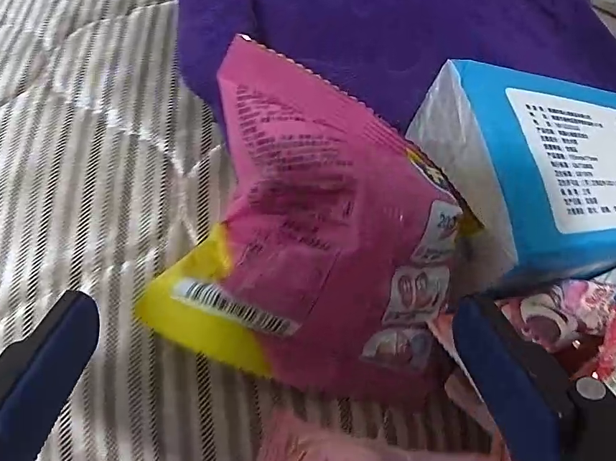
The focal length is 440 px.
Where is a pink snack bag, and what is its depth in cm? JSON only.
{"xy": [342, 225], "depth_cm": 12.0}
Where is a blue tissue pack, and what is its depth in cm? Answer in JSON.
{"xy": [569, 176], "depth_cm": 14.0}
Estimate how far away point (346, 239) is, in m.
0.119
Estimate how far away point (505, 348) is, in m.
0.081
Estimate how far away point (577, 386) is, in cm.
6.4
